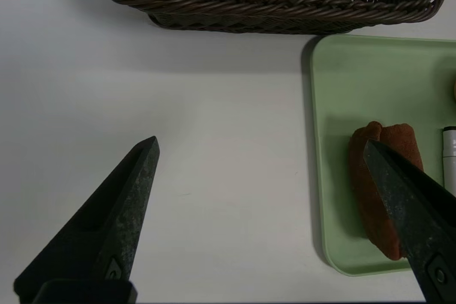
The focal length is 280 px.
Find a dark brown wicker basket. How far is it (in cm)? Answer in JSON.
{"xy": [406, 12], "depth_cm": 23.4}
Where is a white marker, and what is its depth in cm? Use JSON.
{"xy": [452, 155], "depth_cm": 32.0}
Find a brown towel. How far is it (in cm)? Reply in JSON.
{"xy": [397, 135], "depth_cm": 26.1}
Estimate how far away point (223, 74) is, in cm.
30.3
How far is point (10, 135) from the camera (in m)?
0.26
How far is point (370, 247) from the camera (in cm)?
30.4
